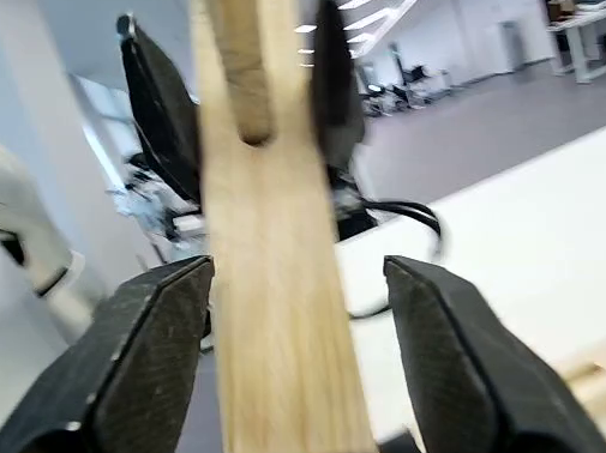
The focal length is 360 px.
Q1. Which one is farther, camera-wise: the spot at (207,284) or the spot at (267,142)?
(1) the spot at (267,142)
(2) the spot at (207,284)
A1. (1) the spot at (267,142)

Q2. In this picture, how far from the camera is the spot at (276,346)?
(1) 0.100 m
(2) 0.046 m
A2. (1) 0.100 m

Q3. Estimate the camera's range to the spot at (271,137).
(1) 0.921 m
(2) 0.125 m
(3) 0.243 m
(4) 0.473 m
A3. (2) 0.125 m

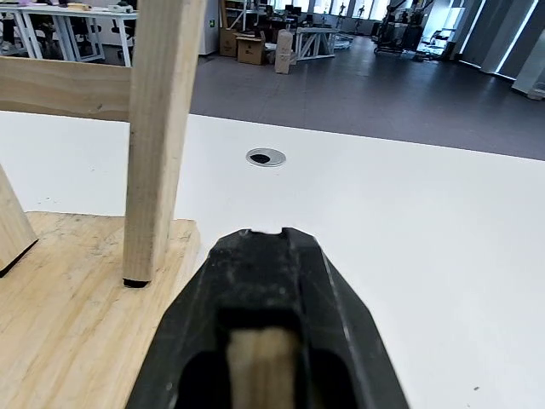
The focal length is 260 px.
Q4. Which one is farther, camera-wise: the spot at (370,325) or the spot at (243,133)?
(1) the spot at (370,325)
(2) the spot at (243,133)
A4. (2) the spot at (243,133)

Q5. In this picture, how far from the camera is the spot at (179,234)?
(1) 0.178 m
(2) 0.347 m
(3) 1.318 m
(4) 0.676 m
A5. (1) 0.178 m

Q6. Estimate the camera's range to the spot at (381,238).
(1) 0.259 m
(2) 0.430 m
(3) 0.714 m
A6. (1) 0.259 m

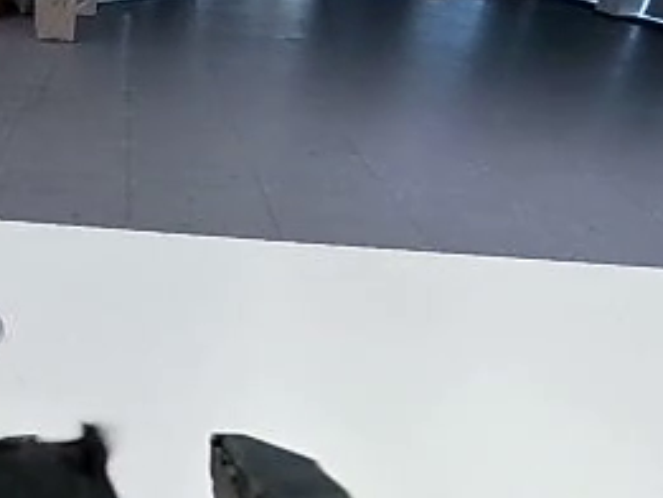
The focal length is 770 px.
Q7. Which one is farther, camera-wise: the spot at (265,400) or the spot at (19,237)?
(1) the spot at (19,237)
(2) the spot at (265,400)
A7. (1) the spot at (19,237)

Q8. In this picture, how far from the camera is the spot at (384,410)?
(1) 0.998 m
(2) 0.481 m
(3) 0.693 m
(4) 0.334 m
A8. (4) 0.334 m

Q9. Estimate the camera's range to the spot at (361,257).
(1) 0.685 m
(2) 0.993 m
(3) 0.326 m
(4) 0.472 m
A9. (4) 0.472 m

